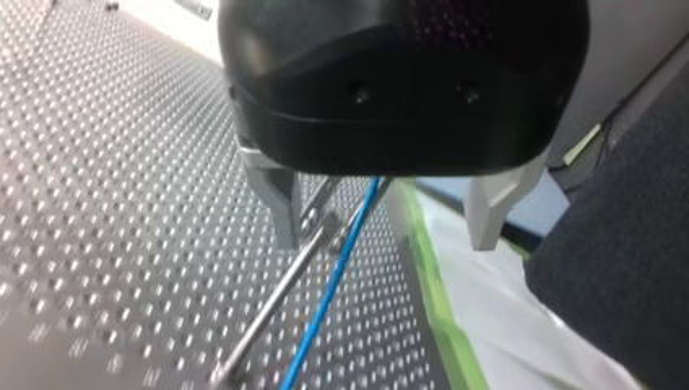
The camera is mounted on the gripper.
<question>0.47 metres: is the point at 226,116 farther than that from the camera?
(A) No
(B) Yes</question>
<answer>(B)</answer>
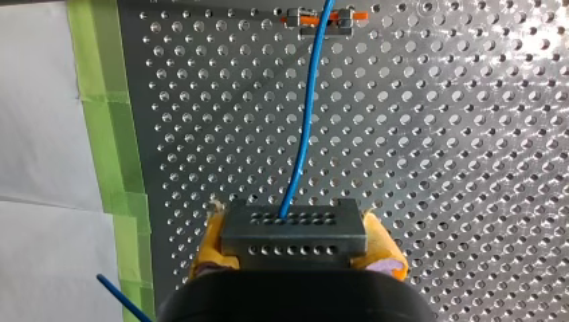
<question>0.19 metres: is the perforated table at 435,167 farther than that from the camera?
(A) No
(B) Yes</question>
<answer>(B)</answer>
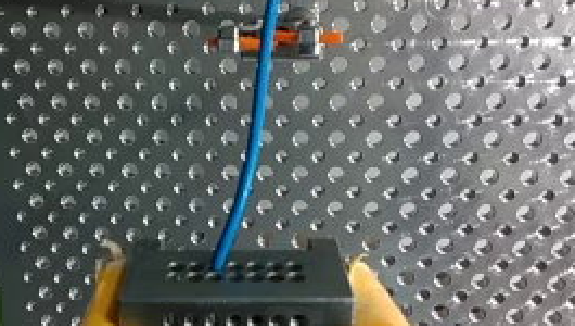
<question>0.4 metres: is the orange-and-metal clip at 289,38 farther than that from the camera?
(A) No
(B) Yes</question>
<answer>(A)</answer>
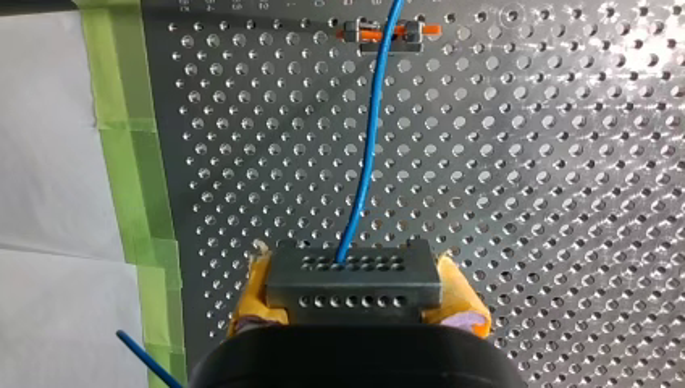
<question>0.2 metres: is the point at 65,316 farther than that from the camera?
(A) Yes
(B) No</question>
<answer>(A)</answer>
